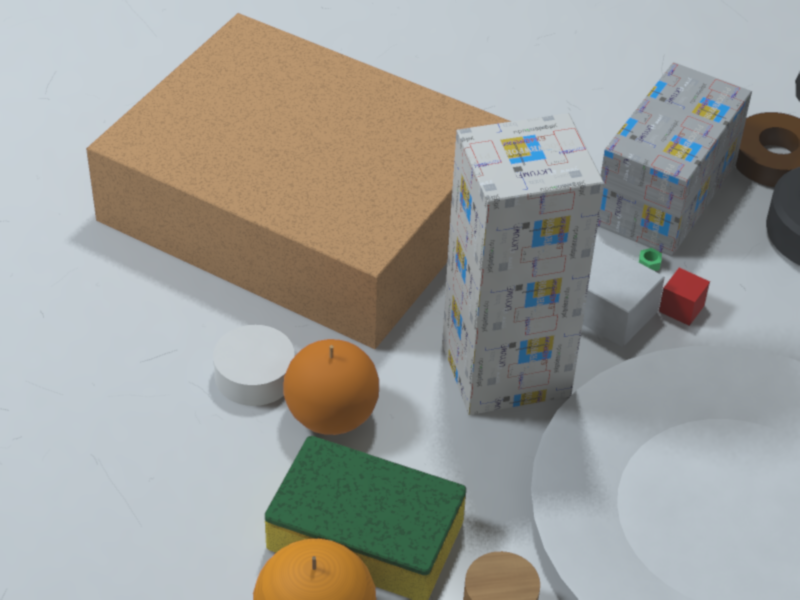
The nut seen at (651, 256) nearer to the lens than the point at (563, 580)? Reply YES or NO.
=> NO
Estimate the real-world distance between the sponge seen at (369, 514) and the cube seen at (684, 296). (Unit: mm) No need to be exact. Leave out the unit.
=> 301
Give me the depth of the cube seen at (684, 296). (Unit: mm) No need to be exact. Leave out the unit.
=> 1206
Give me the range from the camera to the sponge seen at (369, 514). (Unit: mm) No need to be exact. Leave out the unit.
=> 1052
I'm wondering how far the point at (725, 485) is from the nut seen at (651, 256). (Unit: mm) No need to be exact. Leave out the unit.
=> 215
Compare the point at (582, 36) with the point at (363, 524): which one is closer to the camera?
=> point at (363, 524)
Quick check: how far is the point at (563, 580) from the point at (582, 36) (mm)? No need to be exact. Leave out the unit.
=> 570
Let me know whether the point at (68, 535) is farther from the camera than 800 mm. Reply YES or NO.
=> YES
